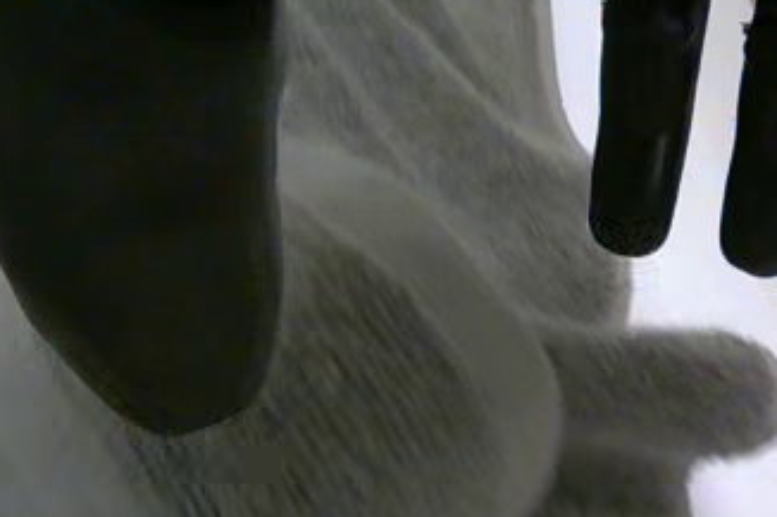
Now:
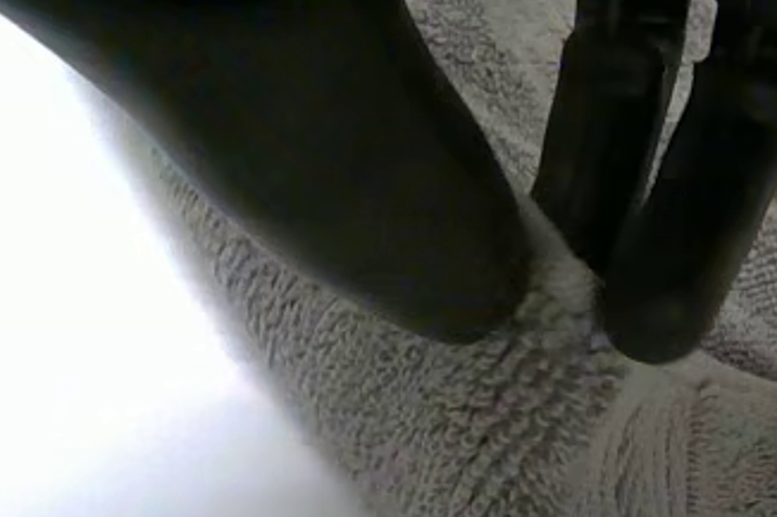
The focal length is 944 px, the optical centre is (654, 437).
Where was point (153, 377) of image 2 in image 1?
out of view
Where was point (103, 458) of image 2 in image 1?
out of view
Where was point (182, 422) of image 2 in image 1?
out of view
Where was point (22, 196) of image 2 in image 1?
out of view
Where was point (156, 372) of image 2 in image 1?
out of view
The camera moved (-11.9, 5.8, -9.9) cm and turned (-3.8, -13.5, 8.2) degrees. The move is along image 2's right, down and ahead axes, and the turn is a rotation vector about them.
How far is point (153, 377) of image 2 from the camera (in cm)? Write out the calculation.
Match in image 1: out of view, so can't triangulate
Estimated depth ≈ 17.0 cm
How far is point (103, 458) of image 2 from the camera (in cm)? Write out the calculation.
Match in image 1: out of view, so can't triangulate
Estimated depth ≈ 16.0 cm
